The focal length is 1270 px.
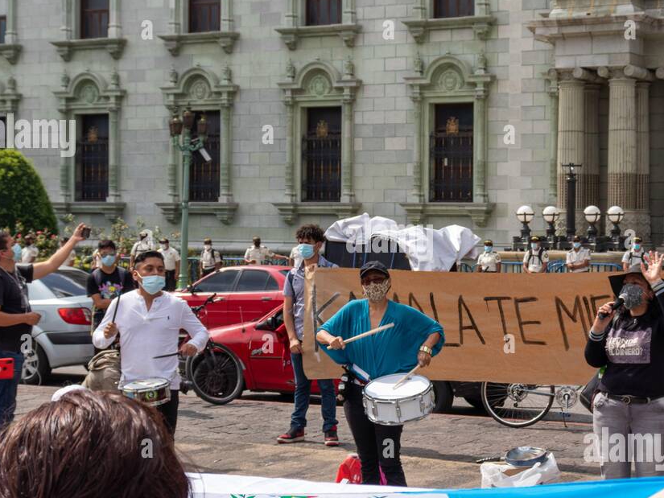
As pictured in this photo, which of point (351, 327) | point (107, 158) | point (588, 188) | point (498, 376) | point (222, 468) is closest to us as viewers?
point (351, 327)

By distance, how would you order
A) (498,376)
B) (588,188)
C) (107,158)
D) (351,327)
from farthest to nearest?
(107,158) > (588,188) > (498,376) > (351,327)

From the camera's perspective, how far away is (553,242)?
93.9 feet

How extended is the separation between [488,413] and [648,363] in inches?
234

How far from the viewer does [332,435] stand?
39.6 ft

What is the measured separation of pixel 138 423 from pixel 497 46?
101ft

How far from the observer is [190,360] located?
49.9ft

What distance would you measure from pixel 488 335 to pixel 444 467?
2.35 m

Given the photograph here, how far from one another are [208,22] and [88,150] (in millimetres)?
5391

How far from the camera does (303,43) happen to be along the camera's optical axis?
3477 cm

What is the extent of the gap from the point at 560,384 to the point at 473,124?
2078 centimetres

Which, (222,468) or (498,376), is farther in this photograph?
(498,376)

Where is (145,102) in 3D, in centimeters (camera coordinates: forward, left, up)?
(3695, 535, 420)

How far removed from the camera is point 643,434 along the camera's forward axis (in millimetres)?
7911

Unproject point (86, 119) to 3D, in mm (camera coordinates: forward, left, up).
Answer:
(38277, 7281, 3844)

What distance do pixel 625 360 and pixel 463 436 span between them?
188 inches

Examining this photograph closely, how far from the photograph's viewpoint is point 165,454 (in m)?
2.27

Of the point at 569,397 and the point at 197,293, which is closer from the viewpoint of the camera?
the point at 569,397

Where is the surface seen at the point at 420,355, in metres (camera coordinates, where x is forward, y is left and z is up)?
(8.83, -0.62, -0.74)

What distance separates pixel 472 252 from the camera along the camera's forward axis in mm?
25575

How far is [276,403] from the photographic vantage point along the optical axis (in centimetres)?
1534

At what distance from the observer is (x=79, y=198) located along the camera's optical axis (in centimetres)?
3820

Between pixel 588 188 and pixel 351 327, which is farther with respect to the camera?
pixel 588 188
